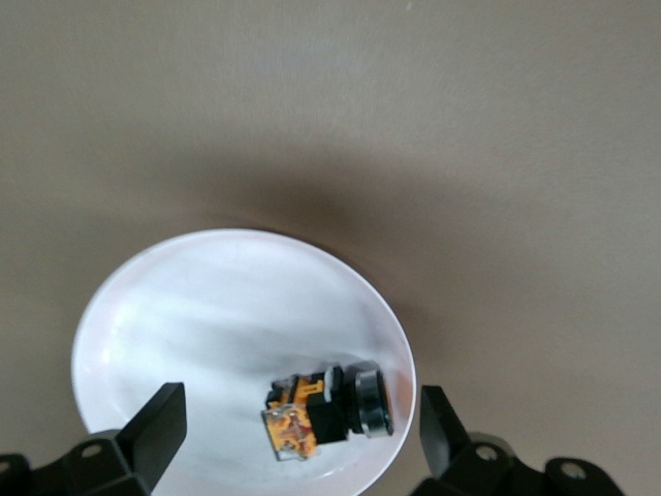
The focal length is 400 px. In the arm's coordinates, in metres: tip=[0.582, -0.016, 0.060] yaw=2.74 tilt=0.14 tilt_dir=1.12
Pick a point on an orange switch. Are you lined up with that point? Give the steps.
Orange switch: pixel (324, 413)
Where the gripper would land: (312, 333)
Gap right in the picture ≈ 0.007 m
Gap up in the picture ≈ -0.031 m
Picture right, in the arm's axes = (cos(yaw), sin(yaw)) = (cos(2.74), sin(2.74)) = (-0.920, 0.391)
Picture up, in the arm's axes = (-sin(yaw), cos(yaw)) = (-0.391, -0.920)
Move = gap right × picture right + gap up × picture up = 0.007 × (-0.920, 0.391) + (-0.031) × (-0.391, -0.920) = (0.006, 0.031) m
Target = tip + move = (0.582, -0.016) + (0.006, 0.031) = (0.588, 0.015) m
Distance to move = √(0.006² + 0.031²) = 0.032 m
Lined up (within 0.02 m)? 0.032 ≥ 0.02, so no
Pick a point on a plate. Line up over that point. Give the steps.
Plate: pixel (197, 311)
Where the gripper would land: (312, 333)
Gap right in the picture ≈ -0.063 m
Gap up in the picture ≈ 0.012 m
Picture right, in the arm's axes = (cos(yaw), sin(yaw)) = (cos(2.74), sin(2.74)) = (-0.920, 0.391)
Picture up, in the arm's axes = (-sin(yaw), cos(yaw)) = (-0.391, -0.920)
Move = gap right × picture right + gap up × picture up = -0.063 × (-0.920, 0.391) + 0.012 × (-0.391, -0.920) = (0.053, -0.036) m
Target = tip + move = (0.582, -0.016) + (0.053, -0.036) = (0.635, -0.052) m
Distance to move = √(0.053² + (-0.036)²) = 0.064 m
Lined up to begin with (within 0.02 m)? 0.064 ≥ 0.02, so no
